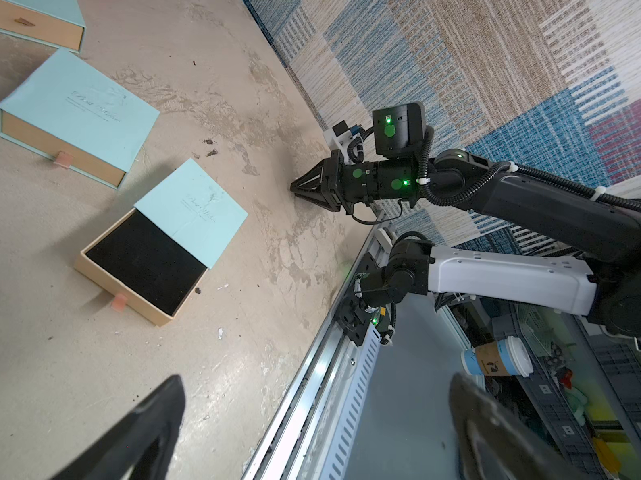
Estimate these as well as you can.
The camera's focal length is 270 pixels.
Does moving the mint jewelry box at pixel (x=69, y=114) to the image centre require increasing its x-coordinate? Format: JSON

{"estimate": "yes"}

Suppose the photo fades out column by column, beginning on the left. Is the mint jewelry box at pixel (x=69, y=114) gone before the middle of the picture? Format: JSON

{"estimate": "yes"}

